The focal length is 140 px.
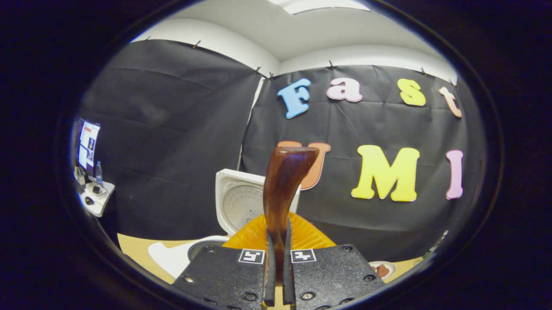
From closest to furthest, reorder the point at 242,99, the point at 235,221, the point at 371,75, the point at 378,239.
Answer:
the point at 235,221 < the point at 378,239 < the point at 371,75 < the point at 242,99

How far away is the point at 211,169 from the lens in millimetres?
768

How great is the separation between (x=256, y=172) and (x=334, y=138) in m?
0.490

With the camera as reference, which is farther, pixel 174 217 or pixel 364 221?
pixel 174 217

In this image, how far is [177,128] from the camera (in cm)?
64.1

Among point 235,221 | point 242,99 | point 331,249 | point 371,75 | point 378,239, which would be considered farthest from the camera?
point 242,99

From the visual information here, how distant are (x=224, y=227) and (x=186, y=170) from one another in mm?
546

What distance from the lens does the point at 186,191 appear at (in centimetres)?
66.1

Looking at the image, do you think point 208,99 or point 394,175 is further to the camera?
point 208,99

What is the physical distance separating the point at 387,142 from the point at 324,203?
1.515ft

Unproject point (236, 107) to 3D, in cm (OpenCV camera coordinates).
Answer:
(-27.7, -40.0, 87.7)

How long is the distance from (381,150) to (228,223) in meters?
0.695

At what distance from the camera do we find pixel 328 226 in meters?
0.542

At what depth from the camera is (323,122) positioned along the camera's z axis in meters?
0.715

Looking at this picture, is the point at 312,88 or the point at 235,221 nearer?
the point at 235,221

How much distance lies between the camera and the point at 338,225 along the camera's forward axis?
1.703 feet

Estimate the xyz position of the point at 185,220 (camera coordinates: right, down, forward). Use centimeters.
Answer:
(-55.2, 42.7, 63.1)

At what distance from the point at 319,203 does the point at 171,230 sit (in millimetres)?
892

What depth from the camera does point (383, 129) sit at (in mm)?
531

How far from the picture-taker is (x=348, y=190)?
558mm

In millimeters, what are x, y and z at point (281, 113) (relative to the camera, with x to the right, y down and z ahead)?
(35, -338, 871)

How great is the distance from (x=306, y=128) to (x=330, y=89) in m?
0.346

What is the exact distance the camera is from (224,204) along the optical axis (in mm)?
304
